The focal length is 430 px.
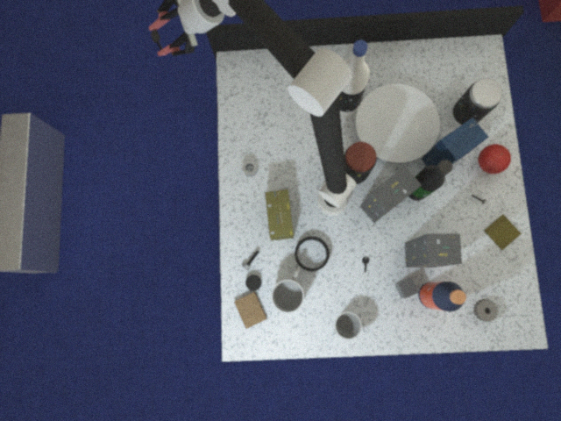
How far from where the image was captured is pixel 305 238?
112.7 centimetres

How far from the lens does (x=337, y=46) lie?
1.244 metres

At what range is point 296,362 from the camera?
6.571ft

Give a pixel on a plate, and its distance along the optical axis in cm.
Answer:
(398,122), 119.3 cm

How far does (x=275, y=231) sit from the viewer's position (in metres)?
1.077

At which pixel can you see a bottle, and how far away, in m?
(358, 81), 1.007 m

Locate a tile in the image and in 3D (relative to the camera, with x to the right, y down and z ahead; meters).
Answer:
(502, 231), at (0.585, 0.057, 1.128)

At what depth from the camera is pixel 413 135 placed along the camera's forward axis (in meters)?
1.185

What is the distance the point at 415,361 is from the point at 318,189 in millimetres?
1227

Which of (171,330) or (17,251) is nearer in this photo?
(17,251)

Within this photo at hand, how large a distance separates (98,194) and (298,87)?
1.880m

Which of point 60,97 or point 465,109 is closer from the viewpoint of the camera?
point 465,109

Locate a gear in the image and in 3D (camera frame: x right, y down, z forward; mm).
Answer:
(489, 312), at (527, 257, 1080)

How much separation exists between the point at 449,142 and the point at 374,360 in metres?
1.300

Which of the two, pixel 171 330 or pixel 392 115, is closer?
pixel 392 115

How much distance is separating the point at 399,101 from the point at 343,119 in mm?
165

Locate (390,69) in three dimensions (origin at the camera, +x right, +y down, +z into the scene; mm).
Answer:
(314, -402, 1225)

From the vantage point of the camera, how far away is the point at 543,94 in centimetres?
218.4

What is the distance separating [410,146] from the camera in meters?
1.176

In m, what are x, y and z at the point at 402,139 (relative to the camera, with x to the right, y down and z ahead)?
(0.338, -0.197, 1.184)

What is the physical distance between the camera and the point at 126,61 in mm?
2305
